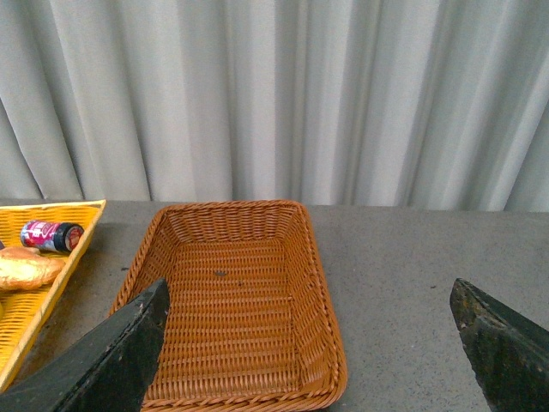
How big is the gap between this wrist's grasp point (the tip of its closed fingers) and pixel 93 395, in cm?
5.7

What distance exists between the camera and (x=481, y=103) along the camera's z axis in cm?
60.1

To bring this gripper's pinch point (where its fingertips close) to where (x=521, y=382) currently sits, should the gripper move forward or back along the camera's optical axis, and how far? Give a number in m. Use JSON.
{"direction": "back", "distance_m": 0.027}

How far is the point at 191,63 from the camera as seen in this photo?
1.849 ft

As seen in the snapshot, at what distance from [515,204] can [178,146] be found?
2.311ft

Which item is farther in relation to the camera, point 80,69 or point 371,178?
point 371,178

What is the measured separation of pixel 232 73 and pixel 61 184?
426 mm

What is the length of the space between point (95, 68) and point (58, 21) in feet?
0.252

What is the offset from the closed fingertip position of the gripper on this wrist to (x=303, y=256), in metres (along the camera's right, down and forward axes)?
(0.033, 0.043, 0.389)

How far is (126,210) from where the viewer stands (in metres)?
0.698

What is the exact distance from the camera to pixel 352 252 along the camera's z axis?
1.916 ft

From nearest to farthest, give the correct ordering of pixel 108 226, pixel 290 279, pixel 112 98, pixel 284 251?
1. pixel 290 279
2. pixel 284 251
3. pixel 112 98
4. pixel 108 226

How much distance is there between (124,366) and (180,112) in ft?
1.935

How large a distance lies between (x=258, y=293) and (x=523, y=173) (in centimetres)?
58.8

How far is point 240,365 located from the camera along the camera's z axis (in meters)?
0.382

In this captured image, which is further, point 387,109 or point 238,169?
point 238,169

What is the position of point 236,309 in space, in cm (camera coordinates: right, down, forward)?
(-5.1, 13.1, 45.2)

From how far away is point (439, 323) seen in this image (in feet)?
1.482

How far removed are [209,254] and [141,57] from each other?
361mm

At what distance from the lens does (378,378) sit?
0.380 meters

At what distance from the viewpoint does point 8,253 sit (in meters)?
0.476

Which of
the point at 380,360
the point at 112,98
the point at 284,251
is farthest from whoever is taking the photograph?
the point at 112,98

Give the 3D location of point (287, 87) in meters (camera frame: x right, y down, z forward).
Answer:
(0.024, -0.224, 0.620)

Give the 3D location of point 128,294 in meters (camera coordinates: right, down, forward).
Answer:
(-0.171, 0.099, 0.397)

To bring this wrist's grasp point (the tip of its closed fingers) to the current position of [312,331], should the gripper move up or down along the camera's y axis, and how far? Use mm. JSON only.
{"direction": "down", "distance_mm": 116}

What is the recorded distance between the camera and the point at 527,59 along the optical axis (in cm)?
57.7

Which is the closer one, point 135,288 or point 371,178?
point 135,288
